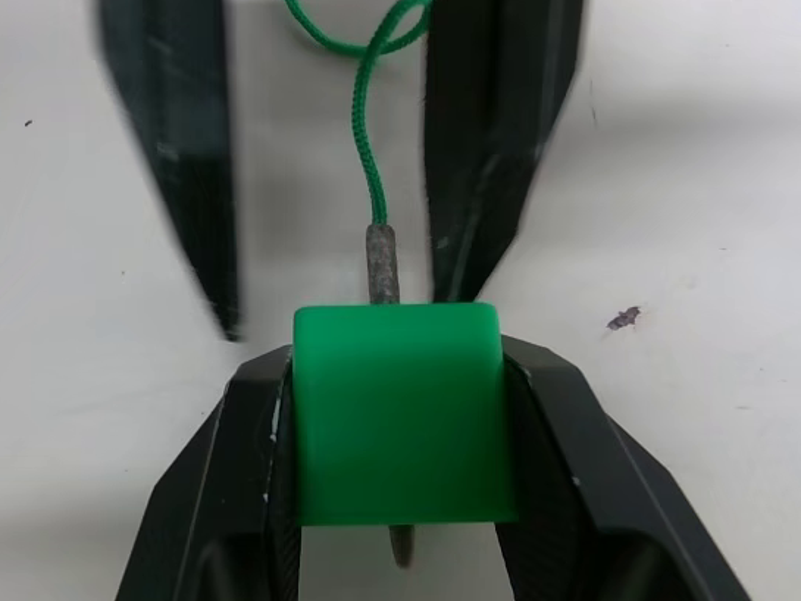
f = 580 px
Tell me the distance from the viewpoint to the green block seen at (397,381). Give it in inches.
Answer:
It's roughly 3.0 inches from the lens.
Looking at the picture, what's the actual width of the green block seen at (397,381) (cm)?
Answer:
I'd put it at 2.7 centimeters.
